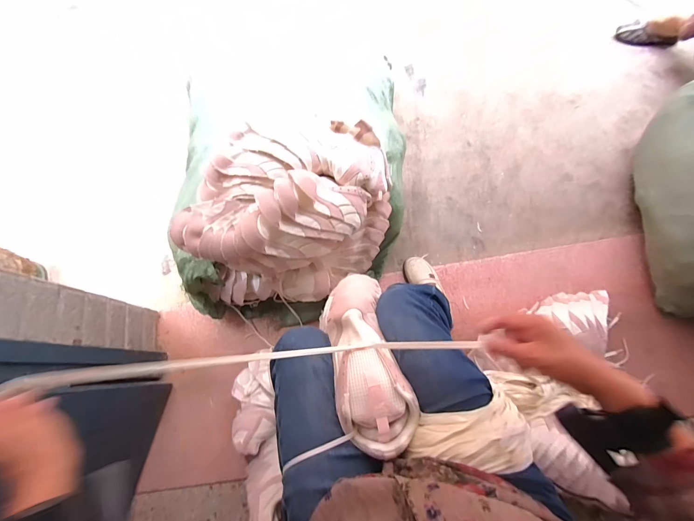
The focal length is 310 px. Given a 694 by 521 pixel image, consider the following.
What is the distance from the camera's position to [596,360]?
0.306 meters

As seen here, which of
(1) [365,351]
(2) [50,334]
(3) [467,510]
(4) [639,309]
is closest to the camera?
(3) [467,510]

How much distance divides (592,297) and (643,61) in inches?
49.08

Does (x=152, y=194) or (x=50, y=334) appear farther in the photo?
(x=152, y=194)

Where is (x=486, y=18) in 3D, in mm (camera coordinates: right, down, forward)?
(747, -1292, 1646)

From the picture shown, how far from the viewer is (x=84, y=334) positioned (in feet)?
2.354

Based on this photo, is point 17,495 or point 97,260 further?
point 97,260

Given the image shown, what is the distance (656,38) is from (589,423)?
183.0cm

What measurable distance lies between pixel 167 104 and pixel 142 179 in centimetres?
38.8

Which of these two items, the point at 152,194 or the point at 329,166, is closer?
the point at 329,166

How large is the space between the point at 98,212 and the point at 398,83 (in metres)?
1.461

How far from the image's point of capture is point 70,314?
69.0 centimetres

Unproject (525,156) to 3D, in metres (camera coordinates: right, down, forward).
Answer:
(0.662, -0.385, 1.142)

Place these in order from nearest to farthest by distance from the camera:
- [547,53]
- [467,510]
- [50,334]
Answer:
[467,510] < [50,334] < [547,53]

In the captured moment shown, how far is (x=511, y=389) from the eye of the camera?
66.1cm

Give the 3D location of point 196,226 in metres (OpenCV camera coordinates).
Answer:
(-0.307, -0.069, 0.630)

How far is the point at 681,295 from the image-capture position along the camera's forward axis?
0.832m

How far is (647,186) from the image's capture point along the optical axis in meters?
0.934

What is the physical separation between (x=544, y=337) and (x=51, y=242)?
1664 mm

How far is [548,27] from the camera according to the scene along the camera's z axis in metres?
1.510

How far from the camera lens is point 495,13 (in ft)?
5.454

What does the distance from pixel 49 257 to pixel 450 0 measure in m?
2.389

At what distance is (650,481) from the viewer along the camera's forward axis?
278 mm
